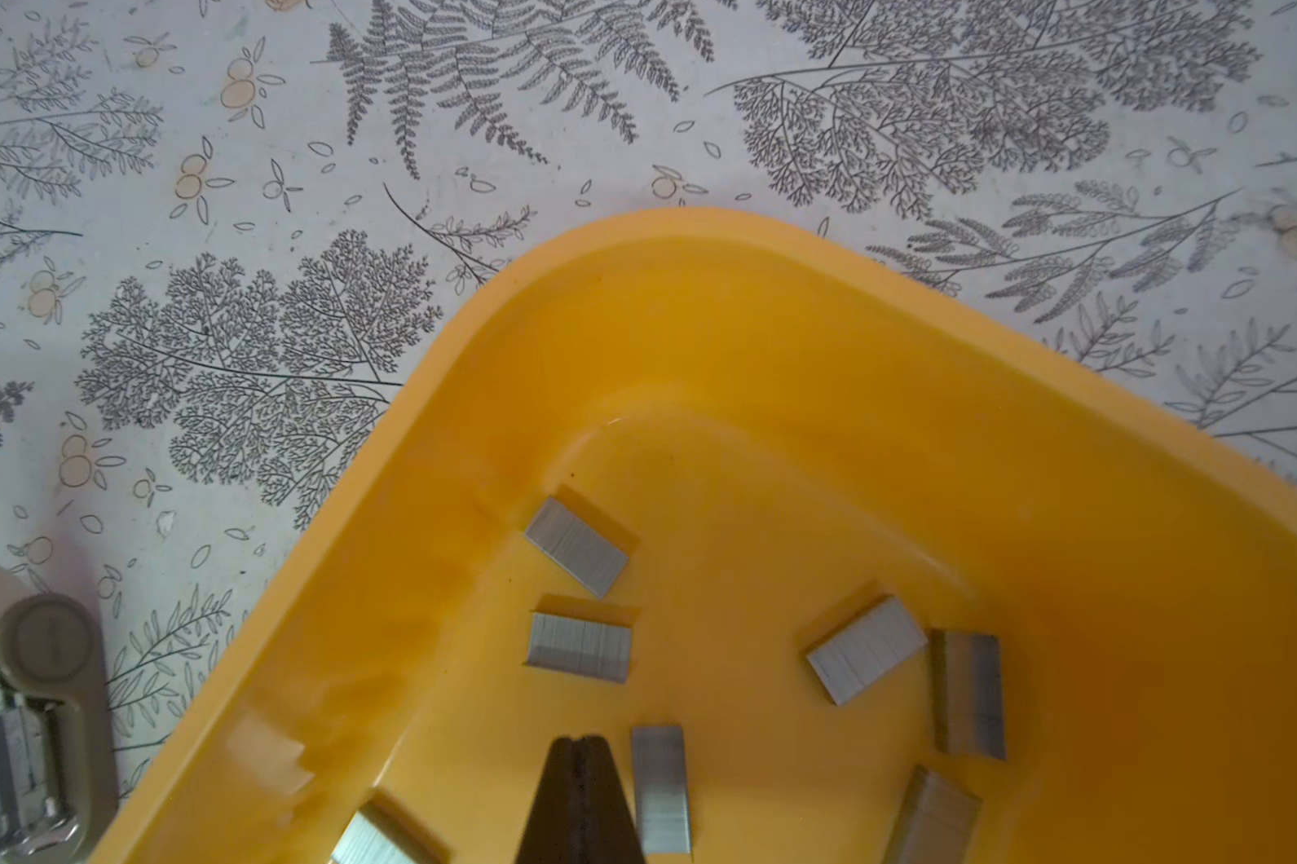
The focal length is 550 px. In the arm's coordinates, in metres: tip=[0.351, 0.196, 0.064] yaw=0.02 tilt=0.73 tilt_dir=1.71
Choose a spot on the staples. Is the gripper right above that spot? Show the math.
Staples: pixel (660, 788)
Going straight down, the gripper lands at: (595, 719)
Gap right in the image ≈ 0.016 m
Gap up in the image ≈ -0.014 m
Image right, in the arm's axes = (cos(yaw), sin(yaw)) = (cos(0.02), sin(0.02)) = (1.000, 0.020)
Image up, in the arm's axes = (-sin(yaw), cos(yaw)) = (-0.020, 1.000)
Move = gap right · image right + gap up · image up = 0.016 · (1.000, 0.020) + (-0.014) · (-0.020, 1.000) = (0.016, -0.014) m
Target = tip + move = (0.351, 0.196) + (0.016, -0.014) = (0.367, 0.182) m
Distance to move = √(0.016² + (-0.014)²) = 0.021 m
Lined up (within 0.02 m)? 0.021 ≥ 0.02, so no
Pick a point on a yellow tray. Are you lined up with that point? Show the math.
Yellow tray: pixel (738, 236)
Going straight down, the gripper lands at: (595, 719)
Gap right in the image ≈ 0.031 m
Gap up in the image ≈ 0.084 m
Image right, in the arm's axes = (cos(yaw), sin(yaw)) = (cos(0.02), sin(0.02)) = (1.000, 0.020)
Image up, in the arm's axes = (-sin(yaw), cos(yaw)) = (-0.020, 1.000)
Move = gap right · image right + gap up · image up = 0.031 · (1.000, 0.020) + 0.084 · (-0.020, 1.000) = (0.029, 0.085) m
Target = tip + move = (0.351, 0.196) + (0.029, 0.085) = (0.380, 0.281) m
Distance to move = √(0.029² + 0.085²) = 0.090 m
Lined up (within 0.02 m)? 0.090 ≥ 0.02, so no
